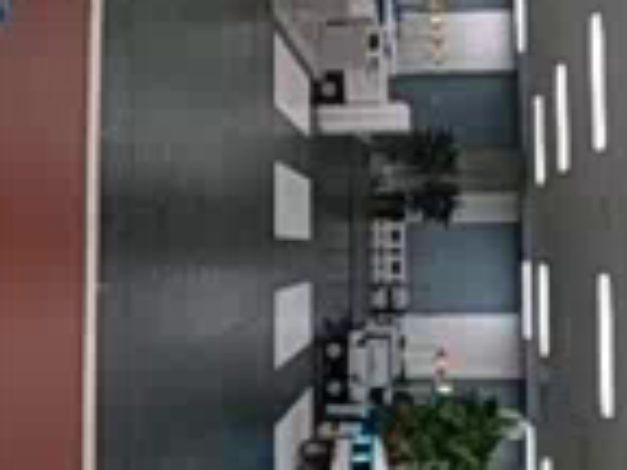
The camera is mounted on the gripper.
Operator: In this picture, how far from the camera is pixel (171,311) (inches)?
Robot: 164.4
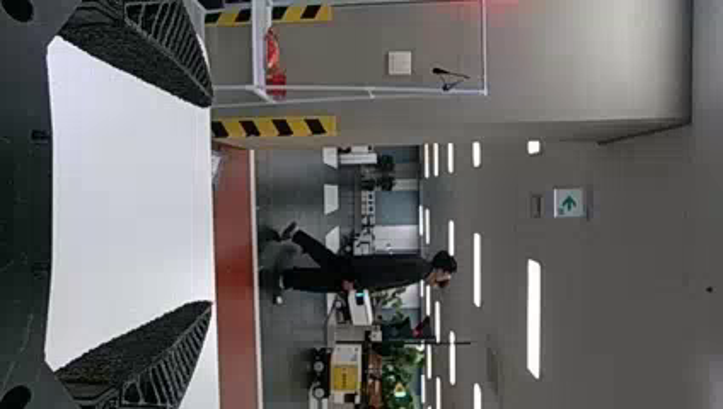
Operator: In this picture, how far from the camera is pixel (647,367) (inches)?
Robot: 89.8
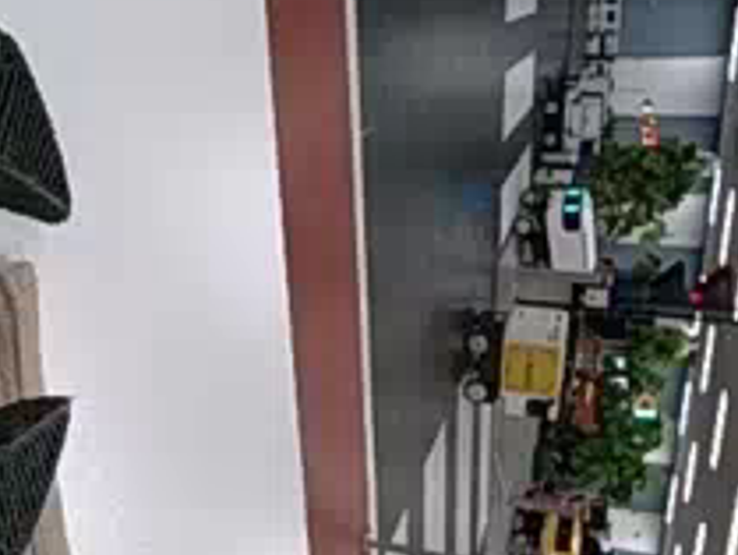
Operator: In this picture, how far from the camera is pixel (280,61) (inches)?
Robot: 92.3
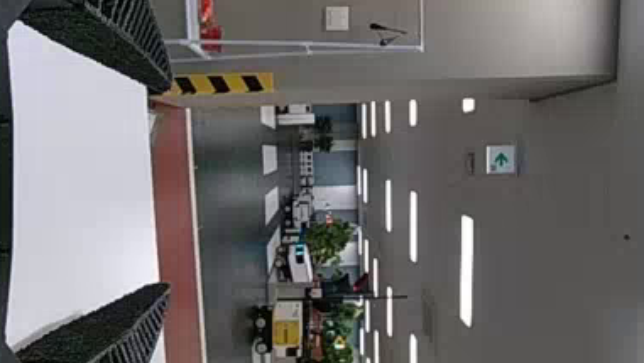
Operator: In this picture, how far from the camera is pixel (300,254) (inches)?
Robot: 298.2
